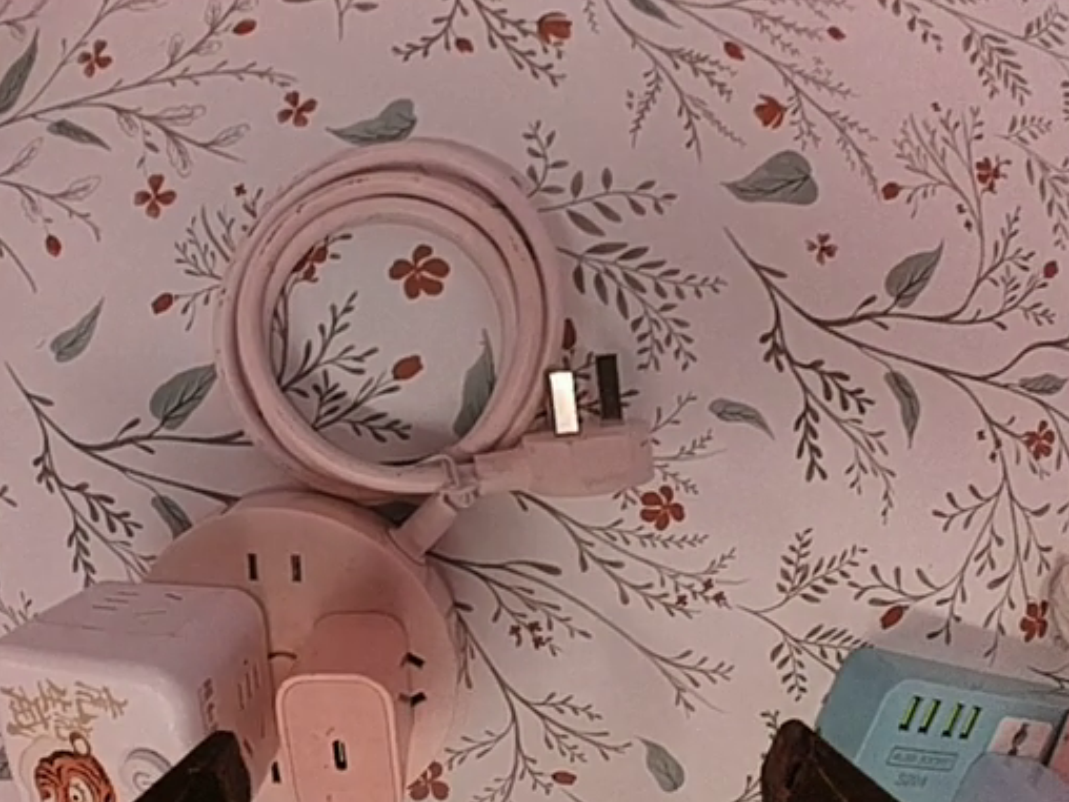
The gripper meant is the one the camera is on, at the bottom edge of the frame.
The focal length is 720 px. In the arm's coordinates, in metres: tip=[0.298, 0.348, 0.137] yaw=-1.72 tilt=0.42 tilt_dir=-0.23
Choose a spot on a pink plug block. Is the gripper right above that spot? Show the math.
Pink plug block: at (341, 706)
Going straight down, the gripper lands at: (488, 565)
Offset right in the image ≈ -0.034 m
Offset up in the image ≈ -0.014 m
Image right, in the arm's axes = (cos(yaw), sin(yaw)) = (cos(-1.72), sin(-1.72)) = (-0.149, -0.989)
Image up, in the arm's axes = (-sin(yaw), cos(yaw)) = (0.989, -0.149)
Move = offset right · image right + offset up · image up = -0.034 · (-0.149, -0.989) + (-0.014) · (0.989, -0.149) = (-0.009, 0.036) m
Goal = tip + move = (0.298, 0.348) + (-0.009, 0.036) = (0.289, 0.384) m
Distance to move = √((-0.009)² + 0.036²) = 0.037 m
Lined up (within 0.02 m)? 0.037 ≥ 0.02, so no
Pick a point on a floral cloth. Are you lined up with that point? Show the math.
Floral cloth: at (838, 148)
Going straight down, the gripper lands at: (488, 565)
Offset right in the image ≈ 0.124 m
Offset up in the image ≈ 0.135 m
Image right, in the arm's axes = (cos(yaw), sin(yaw)) = (cos(-1.72), sin(-1.72)) = (-0.149, -0.989)
Image up, in the arm's axes = (-sin(yaw), cos(yaw)) = (0.989, -0.149)
Move = offset right · image right + offset up · image up = 0.124 · (-0.149, -0.989) + 0.135 · (0.989, -0.149) = (0.115, -0.143) m
Goal = tip + move = (0.298, 0.348) + (0.115, -0.143) = (0.413, 0.205) m
Distance to move = √(0.115² + (-0.143)²) = 0.184 m
Lined up (within 0.02 m)? 0.184 ≥ 0.02, so no
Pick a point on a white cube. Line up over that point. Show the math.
White cube: at (108, 685)
Going straight down, the gripper lands at: (488, 565)
Offset right in the image ≈ -0.082 m
Offset up in the image ≈ -0.006 m
Image right, in the arm's axes = (cos(yaw), sin(yaw)) = (cos(-1.72), sin(-1.72)) = (-0.149, -0.989)
Image up, in the arm's axes = (-sin(yaw), cos(yaw)) = (0.989, -0.149)
Move = offset right · image right + offset up · image up = -0.082 · (-0.149, -0.989) + (-0.006) · (0.989, -0.149) = (0.006, 0.082) m
Goal = tip + move = (0.298, 0.348) + (0.006, 0.082) = (0.304, 0.430) m
Distance to move = √(0.006² + 0.082²) = 0.082 m
Lined up before moving (within 0.02 m)? 0.082 ≥ 0.02, so no
